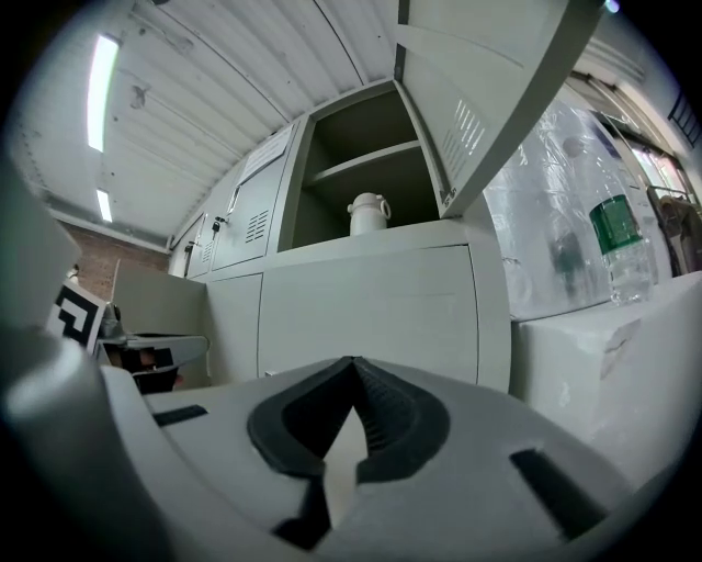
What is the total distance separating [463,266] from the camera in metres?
0.137

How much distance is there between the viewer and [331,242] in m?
0.208

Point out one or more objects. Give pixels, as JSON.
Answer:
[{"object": "plastic bottle", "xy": [613, 247]}]

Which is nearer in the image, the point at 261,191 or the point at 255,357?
the point at 255,357

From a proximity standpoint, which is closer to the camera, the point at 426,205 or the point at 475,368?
the point at 475,368

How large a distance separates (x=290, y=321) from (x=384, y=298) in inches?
5.15

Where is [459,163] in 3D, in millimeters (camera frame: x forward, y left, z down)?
(133, -111, -118)

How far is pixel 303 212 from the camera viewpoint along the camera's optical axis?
0.325m

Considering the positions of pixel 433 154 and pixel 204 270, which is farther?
pixel 204 270

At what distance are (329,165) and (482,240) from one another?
44.1 cm

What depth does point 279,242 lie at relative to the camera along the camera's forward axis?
0.260m

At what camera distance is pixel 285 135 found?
361 mm

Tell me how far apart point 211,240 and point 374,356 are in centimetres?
58.2

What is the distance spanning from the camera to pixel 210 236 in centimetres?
44.6

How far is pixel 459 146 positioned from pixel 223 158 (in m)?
2.366

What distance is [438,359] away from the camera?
13.0 centimetres

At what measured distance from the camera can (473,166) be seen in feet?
0.310

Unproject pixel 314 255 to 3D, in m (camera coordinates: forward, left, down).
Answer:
(0.216, 0.050, -0.030)
